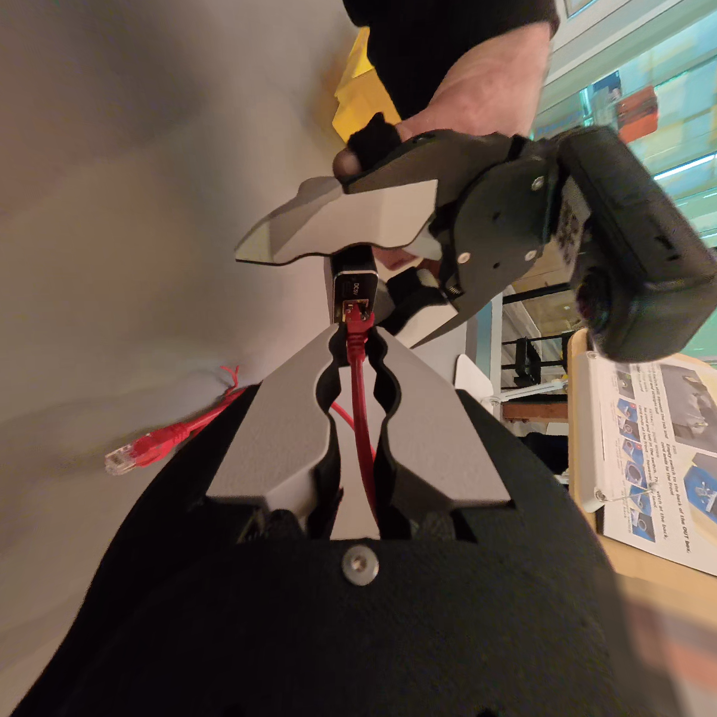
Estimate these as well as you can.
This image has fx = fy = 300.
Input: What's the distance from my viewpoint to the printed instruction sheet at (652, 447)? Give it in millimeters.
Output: about 383mm
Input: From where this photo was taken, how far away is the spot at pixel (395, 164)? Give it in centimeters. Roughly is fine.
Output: about 12cm
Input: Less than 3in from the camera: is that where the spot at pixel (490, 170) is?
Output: no
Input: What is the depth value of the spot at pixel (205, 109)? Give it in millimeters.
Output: about 233mm
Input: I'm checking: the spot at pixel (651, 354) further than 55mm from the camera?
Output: yes
